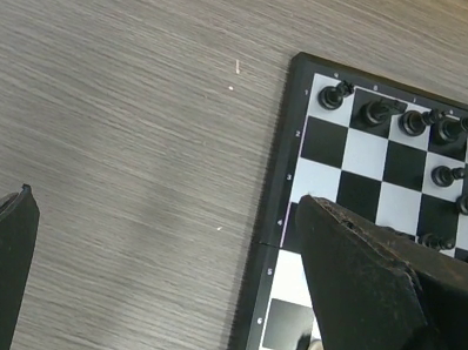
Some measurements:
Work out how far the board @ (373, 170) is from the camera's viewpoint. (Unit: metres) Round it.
0.32 metres
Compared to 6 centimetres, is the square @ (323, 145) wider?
no
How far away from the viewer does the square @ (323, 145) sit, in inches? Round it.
13 inches
